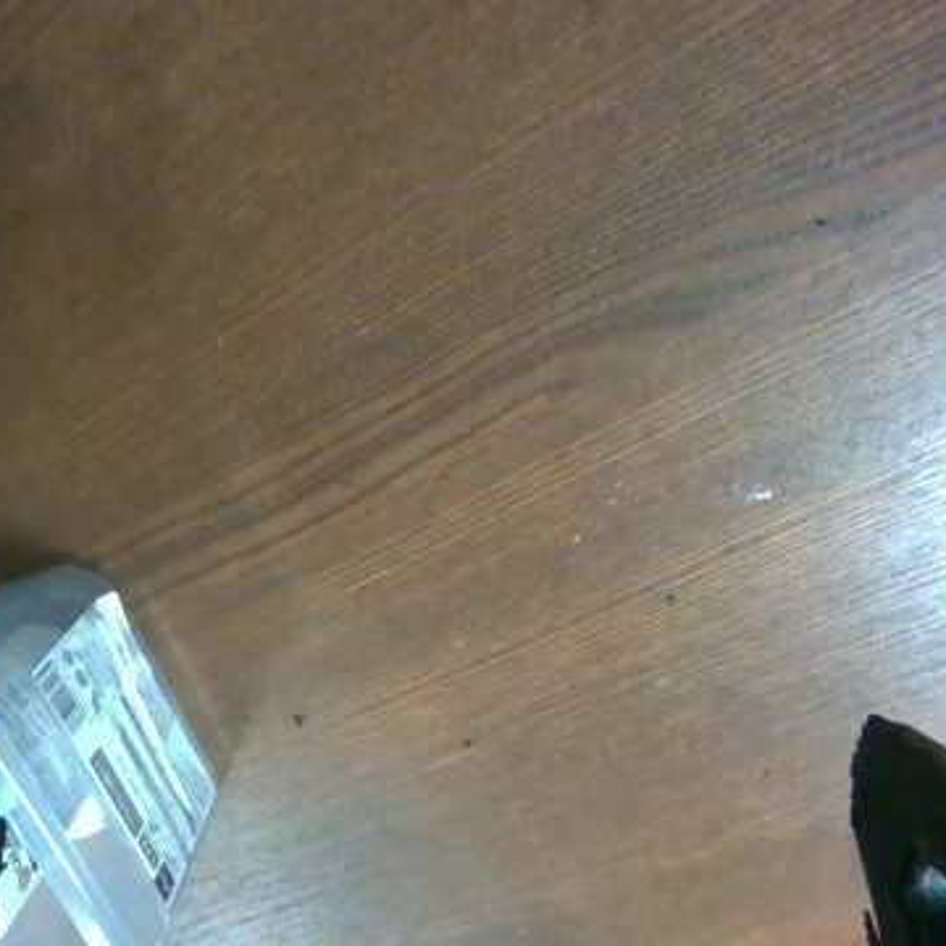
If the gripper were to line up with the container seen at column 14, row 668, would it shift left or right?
Left!
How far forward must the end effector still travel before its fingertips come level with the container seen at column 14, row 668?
About 122 mm, forward only.
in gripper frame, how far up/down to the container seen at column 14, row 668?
It's 79 mm down in the gripper's frame.
